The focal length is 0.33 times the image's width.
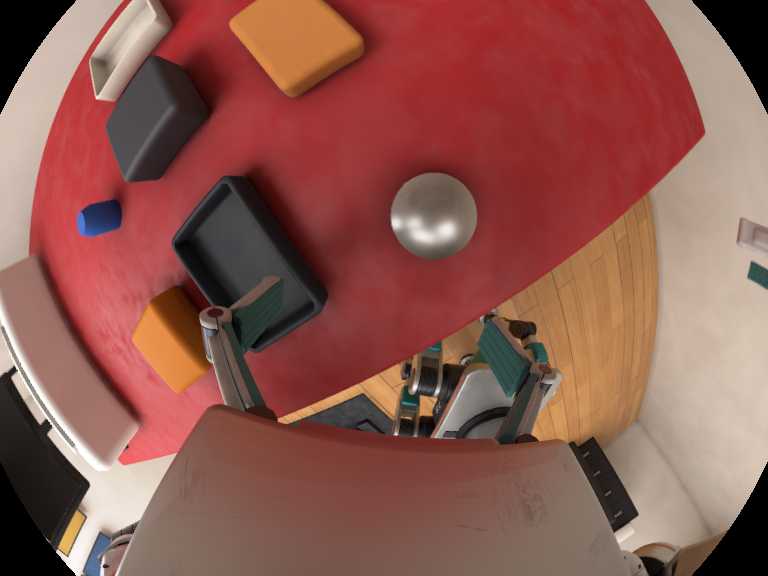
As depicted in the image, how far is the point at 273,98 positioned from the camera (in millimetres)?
149

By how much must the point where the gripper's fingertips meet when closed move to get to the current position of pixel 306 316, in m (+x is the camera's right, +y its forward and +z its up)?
(-0.061, 0.016, -0.004)

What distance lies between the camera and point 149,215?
17.8cm

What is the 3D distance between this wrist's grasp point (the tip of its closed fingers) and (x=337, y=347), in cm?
8.4

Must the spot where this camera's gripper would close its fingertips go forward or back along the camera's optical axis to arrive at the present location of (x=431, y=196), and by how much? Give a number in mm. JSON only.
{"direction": "back", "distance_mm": 22}

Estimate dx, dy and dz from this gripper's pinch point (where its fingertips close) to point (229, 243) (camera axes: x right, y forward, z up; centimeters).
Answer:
(-13.4, 1.6, 5.6)

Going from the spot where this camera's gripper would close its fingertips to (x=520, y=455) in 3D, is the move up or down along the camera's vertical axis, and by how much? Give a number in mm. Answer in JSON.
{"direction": "down", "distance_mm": 22}

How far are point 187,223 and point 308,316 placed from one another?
0.129 m

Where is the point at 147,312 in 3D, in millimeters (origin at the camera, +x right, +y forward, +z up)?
(-222, 164, -23)

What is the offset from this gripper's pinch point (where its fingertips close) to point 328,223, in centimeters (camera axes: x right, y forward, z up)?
(-4.4, 1.8, 6.8)

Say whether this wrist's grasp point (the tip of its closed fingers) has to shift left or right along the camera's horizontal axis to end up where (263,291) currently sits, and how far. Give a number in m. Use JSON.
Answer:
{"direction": "left", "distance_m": 0.072}

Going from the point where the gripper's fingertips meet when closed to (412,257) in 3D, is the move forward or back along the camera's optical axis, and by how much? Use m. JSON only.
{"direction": "forward", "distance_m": 0.028}

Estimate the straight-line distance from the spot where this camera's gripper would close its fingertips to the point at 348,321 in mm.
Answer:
60

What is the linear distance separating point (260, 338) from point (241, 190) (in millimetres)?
134

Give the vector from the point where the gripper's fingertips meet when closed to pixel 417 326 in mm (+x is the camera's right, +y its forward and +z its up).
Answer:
(28, 52, -16)

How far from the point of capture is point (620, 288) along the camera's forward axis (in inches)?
40.67

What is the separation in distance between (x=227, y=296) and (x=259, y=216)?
90 millimetres

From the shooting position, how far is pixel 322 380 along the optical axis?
0.247 metres

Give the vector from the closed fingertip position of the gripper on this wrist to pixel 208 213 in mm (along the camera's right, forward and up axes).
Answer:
(-150, 2, 81)

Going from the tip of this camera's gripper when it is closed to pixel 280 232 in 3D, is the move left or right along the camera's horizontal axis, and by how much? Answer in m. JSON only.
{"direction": "left", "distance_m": 0.081}
